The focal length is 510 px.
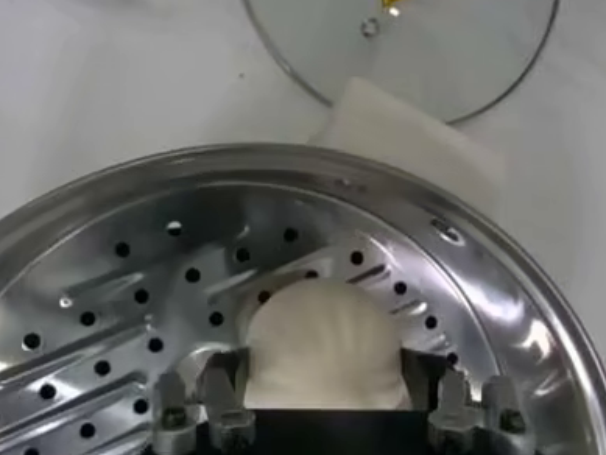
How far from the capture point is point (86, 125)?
1.180 ft

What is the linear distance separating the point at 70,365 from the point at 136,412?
0.042 metres

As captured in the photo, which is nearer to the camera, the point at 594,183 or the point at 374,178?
the point at 374,178

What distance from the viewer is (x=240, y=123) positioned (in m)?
0.385

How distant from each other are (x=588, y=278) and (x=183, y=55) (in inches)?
15.41

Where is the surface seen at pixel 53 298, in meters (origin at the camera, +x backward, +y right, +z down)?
(-0.236, -0.116, 0.033)

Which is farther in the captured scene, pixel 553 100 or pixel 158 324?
pixel 553 100

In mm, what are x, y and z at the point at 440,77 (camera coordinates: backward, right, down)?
(-420, 112, -123)

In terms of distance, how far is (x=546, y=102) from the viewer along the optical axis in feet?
1.467

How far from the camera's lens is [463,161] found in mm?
212

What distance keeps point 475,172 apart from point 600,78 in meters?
0.335

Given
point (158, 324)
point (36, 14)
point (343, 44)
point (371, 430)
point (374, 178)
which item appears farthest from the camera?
point (343, 44)

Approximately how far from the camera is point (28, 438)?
8.42 inches

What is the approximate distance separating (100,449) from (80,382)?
0.032 meters

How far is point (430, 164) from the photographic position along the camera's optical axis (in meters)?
0.209

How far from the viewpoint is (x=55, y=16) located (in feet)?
1.171

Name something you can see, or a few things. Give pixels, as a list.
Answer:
- baozi [324,342]

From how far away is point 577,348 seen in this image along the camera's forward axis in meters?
0.229
